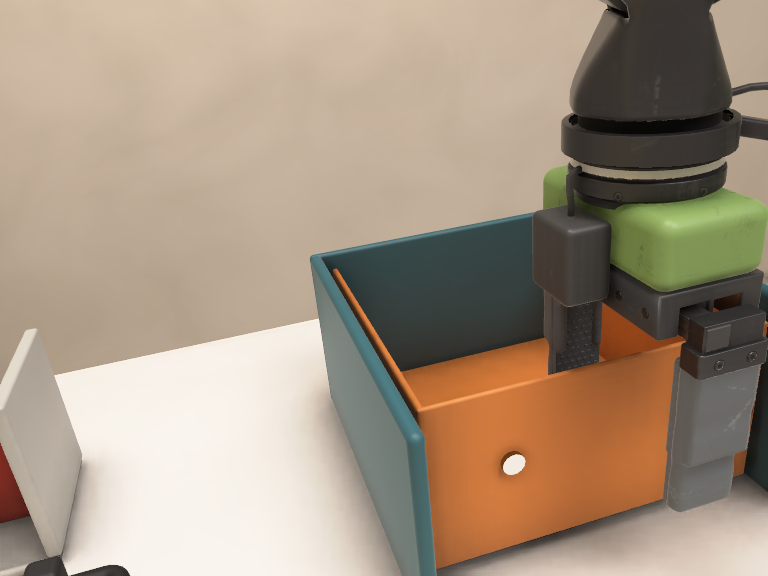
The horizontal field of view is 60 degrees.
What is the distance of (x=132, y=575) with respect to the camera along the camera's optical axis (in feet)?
1.203

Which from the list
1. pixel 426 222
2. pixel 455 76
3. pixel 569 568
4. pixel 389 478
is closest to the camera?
pixel 389 478

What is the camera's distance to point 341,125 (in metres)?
1.825

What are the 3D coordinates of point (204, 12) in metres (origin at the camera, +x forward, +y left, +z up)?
(1.626, 0.442, 0.679)

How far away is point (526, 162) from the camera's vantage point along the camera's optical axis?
2.027 meters

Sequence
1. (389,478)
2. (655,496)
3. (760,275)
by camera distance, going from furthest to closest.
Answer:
(655,496) → (389,478) → (760,275)

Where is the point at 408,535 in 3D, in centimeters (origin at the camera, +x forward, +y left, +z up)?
(30.2, -1.1, -11.3)

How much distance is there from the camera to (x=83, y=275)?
70.19 inches

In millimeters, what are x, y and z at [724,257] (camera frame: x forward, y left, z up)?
(253, -131, 12)

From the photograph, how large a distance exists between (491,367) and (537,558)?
17.2cm

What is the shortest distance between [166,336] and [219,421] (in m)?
1.509

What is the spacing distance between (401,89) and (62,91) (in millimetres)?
865

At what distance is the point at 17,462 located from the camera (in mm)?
348

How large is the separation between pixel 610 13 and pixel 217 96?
1.584 metres

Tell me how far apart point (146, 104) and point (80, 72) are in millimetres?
163

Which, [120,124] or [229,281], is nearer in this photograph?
[120,124]

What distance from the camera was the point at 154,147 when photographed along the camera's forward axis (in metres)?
1.711

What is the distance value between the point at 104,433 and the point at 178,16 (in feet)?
4.565

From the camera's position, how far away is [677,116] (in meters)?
0.244

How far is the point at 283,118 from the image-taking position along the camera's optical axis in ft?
5.821

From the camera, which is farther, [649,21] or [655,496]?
[655,496]

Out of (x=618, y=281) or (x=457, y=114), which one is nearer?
(x=618, y=281)

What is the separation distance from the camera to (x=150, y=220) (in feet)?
5.832
